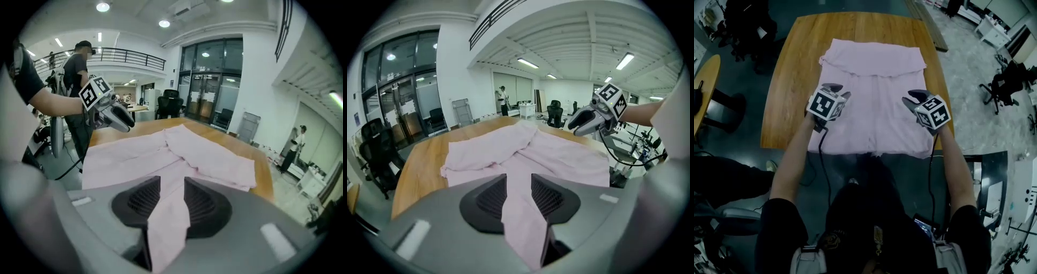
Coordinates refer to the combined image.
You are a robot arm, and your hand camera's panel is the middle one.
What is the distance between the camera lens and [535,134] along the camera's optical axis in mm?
483

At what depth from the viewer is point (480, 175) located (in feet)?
0.780

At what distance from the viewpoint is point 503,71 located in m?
3.563

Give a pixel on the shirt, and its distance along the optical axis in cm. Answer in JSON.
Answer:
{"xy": [522, 161], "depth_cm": 29.8}

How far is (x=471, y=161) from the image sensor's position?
10.80 inches

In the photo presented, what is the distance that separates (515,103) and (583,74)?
14.576 ft

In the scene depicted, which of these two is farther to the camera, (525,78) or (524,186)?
(525,78)

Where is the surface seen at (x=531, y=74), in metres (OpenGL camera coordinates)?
(1.001, 4.389, -4.967)

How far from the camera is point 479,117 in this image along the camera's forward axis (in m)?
3.479

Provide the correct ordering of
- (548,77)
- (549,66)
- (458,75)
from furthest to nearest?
(548,77) > (549,66) > (458,75)

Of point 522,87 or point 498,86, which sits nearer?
point 498,86

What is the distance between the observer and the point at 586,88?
3.945m

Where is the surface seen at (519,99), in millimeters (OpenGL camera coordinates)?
(71, 2360, -5066)

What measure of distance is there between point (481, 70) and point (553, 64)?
10.839 feet

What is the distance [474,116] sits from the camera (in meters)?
3.300

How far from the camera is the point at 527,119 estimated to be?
14.835ft

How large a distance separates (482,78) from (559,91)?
5.238m

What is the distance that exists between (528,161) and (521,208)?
164 millimetres
